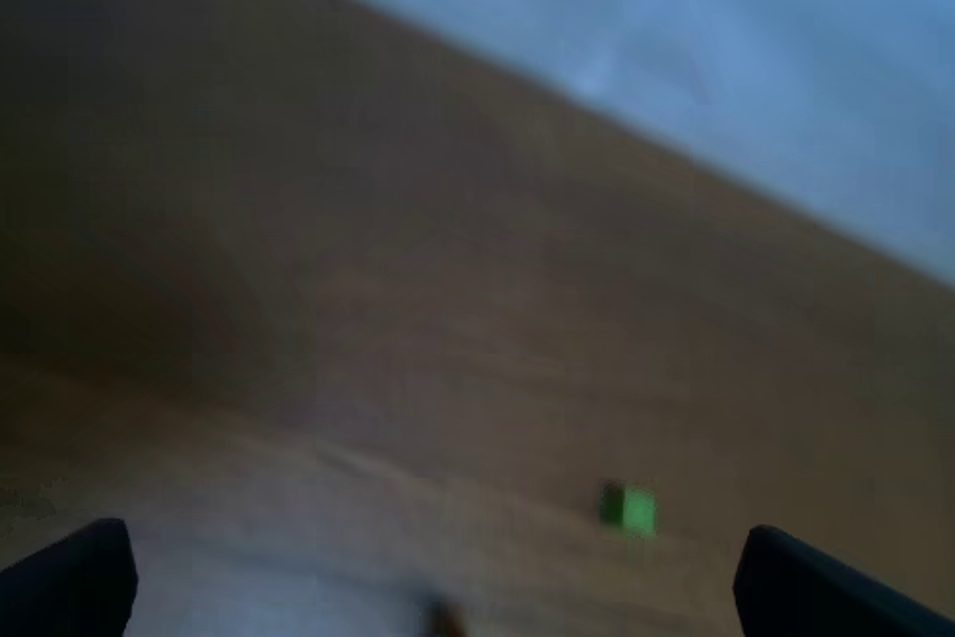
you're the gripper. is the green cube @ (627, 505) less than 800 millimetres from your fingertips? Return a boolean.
true
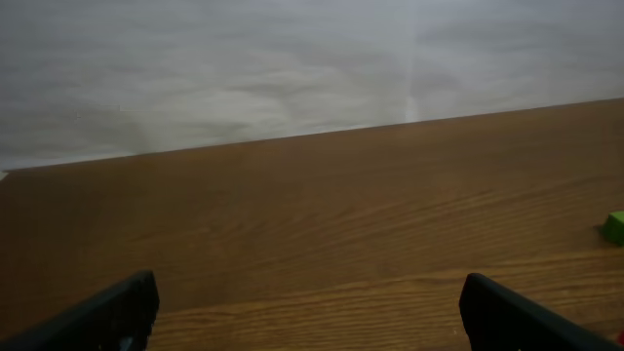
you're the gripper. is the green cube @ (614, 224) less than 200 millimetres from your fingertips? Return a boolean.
false
